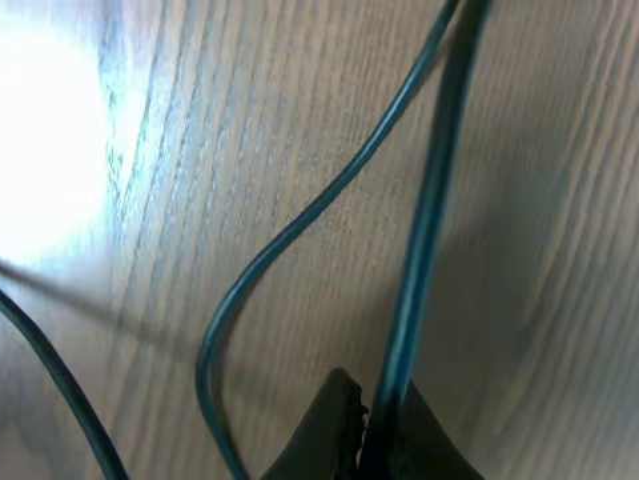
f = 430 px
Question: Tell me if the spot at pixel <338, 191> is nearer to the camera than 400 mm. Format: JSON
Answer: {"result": true}

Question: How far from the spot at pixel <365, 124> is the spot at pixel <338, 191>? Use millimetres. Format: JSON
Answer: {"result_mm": 29}

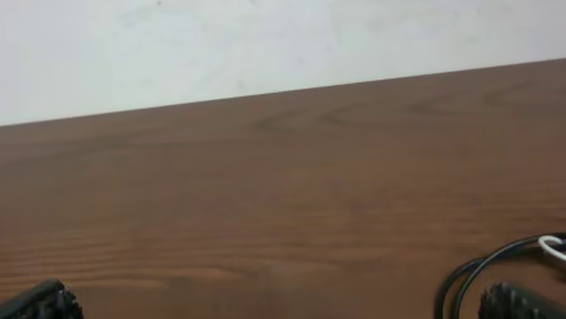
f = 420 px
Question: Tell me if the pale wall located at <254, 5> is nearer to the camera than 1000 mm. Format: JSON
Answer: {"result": true}

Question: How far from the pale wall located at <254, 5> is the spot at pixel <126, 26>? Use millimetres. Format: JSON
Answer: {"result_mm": 172}

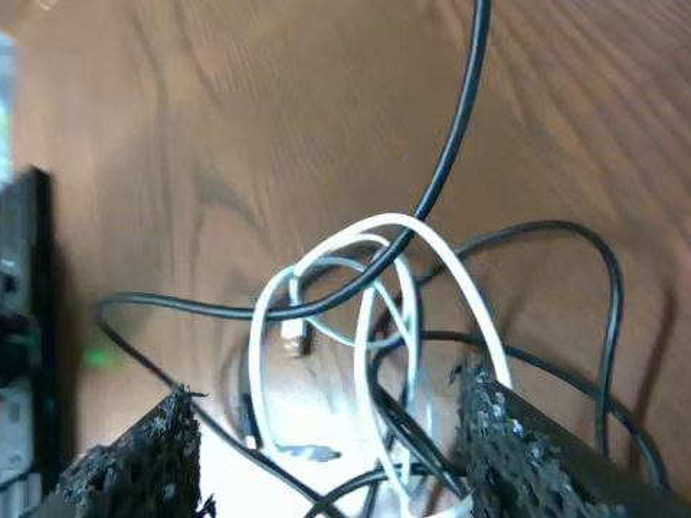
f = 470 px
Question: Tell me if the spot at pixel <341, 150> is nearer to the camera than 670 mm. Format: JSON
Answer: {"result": true}

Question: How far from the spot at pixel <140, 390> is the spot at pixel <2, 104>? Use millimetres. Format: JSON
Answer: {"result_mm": 698}

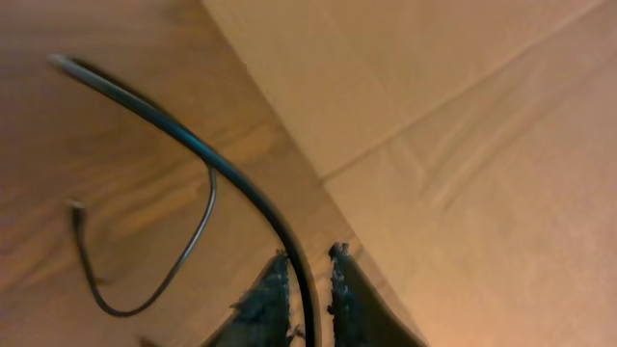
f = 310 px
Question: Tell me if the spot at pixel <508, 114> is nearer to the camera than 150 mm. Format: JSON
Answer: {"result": false}

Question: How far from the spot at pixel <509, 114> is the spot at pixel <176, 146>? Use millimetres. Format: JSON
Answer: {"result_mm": 390}

